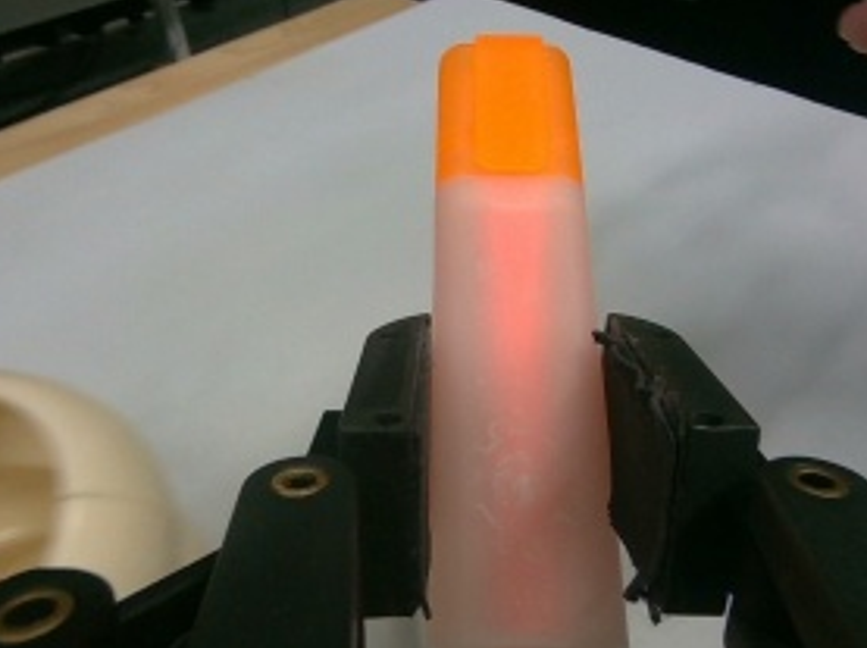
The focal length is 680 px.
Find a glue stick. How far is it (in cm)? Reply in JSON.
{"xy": [524, 637], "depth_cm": 7.9}
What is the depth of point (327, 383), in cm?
26.3
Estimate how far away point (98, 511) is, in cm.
11.6
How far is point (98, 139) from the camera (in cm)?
39.0
